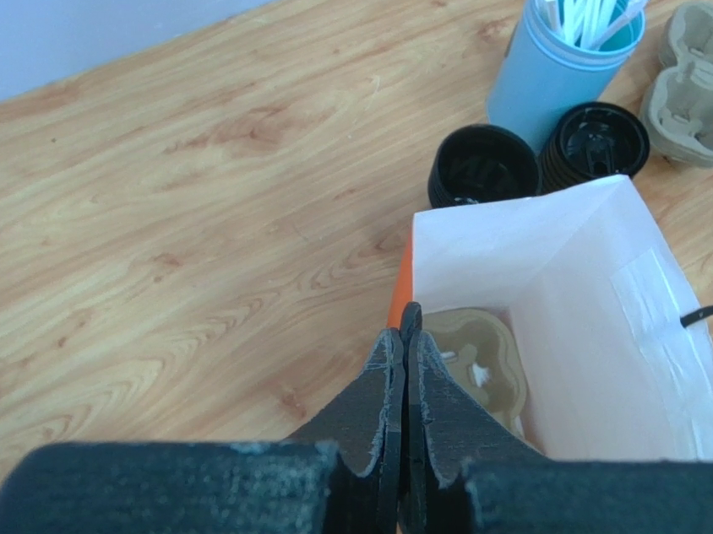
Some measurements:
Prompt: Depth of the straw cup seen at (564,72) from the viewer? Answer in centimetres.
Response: Maybe 48.5 cm.

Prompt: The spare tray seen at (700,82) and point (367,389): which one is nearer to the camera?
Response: That would be point (367,389).

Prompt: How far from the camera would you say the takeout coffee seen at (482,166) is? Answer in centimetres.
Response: Estimated at 49.7 cm.

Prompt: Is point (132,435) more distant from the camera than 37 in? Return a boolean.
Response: false

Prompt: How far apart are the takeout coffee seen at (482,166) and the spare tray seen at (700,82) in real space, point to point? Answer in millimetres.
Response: Somewhere around 295 mm.

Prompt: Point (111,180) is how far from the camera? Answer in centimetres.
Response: The camera is 56.7 cm from point (111,180).

